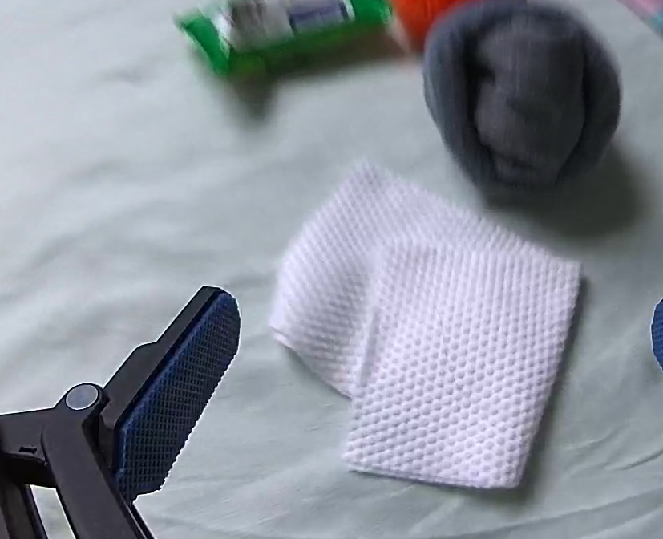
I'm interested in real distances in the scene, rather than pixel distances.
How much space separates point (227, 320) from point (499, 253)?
0.133m

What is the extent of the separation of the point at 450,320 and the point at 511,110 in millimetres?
90

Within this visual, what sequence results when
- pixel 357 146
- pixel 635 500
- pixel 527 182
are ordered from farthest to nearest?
pixel 357 146, pixel 527 182, pixel 635 500

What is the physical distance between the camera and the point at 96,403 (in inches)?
3.12

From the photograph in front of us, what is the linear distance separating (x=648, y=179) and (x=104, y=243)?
27.4 centimetres

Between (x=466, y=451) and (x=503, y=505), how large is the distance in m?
0.028

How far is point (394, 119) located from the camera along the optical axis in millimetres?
237

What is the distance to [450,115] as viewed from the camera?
19.8 centimetres

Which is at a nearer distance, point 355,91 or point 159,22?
point 355,91

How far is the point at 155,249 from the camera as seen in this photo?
229mm

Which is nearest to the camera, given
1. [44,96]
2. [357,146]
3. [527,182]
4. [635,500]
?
[635,500]

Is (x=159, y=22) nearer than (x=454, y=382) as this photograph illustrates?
No

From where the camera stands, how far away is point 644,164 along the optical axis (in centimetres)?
20.7

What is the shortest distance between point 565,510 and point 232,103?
25.1 cm

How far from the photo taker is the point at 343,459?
0.617ft

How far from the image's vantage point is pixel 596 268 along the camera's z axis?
0.197m

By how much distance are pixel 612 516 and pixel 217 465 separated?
0.161 metres

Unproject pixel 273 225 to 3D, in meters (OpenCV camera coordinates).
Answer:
(-0.027, -0.019, 0.226)

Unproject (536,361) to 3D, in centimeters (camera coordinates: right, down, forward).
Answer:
(8.1, 4.0, 18.8)

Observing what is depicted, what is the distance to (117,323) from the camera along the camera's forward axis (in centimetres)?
21.8

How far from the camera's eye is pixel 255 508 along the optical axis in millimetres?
185

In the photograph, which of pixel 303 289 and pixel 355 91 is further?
pixel 355 91

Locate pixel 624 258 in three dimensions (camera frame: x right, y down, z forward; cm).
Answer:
(13.1, 0.0, 19.5)
